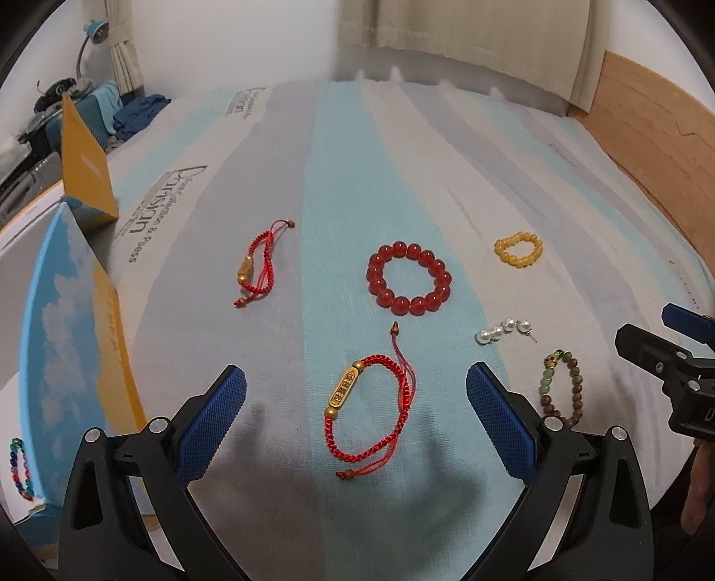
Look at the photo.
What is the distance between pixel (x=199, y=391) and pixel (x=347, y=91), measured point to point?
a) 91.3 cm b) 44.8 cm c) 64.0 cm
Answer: a)
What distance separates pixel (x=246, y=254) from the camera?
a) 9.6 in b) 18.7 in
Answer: a)
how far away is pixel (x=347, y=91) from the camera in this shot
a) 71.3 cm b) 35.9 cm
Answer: a)
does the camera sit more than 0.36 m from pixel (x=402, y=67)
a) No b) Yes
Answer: b)
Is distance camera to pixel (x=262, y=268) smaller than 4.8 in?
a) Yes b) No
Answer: b)
